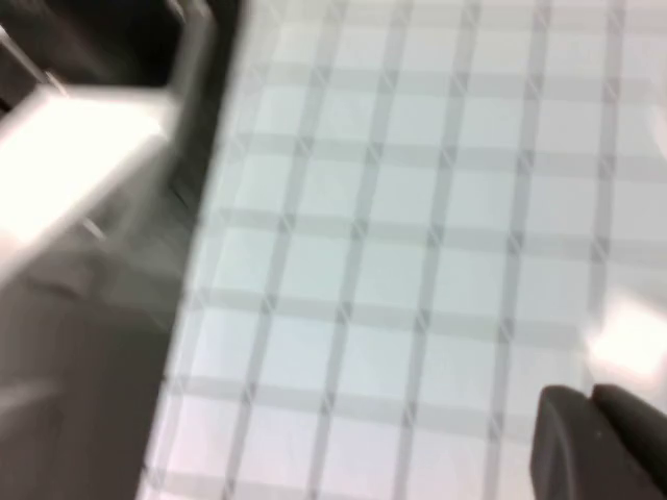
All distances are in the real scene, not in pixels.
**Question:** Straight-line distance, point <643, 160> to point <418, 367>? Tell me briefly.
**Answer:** I get 15.6 cm.

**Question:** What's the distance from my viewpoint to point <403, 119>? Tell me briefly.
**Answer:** Estimated at 34.7 cm.

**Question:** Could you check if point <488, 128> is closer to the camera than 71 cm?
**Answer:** yes

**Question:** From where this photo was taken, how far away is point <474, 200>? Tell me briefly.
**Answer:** It's roughly 32.7 cm from the lens.

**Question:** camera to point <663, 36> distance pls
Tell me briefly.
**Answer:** The depth is 34.3 cm.

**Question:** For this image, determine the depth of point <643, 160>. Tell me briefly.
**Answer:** Roughly 32.3 cm.

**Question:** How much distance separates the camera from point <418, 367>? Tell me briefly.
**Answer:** Estimated at 30.5 cm.

